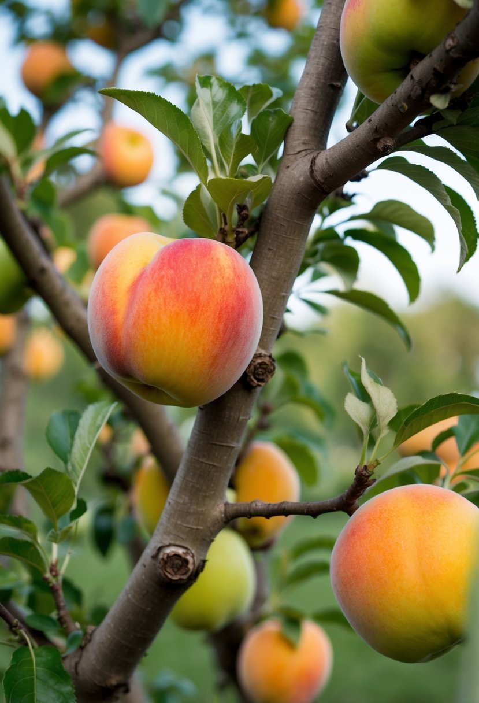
measured depth of the green leaf at <430, 188> - 44 centimetres
depth reading for the ripe peach at <175, 318> - 40 centimetres
estimated depth of the small twig at <305, 507> - 41 centimetres
the spot at pixel <120, 257> vs the spot at pixel <476, 32> farther - the spot at pixel <120, 257>
the spot at pixel <282, 224> depth - 45 centimetres
3D distance between the small twig at <305, 507> and the ripe peach at <175, 318> - 10 centimetres
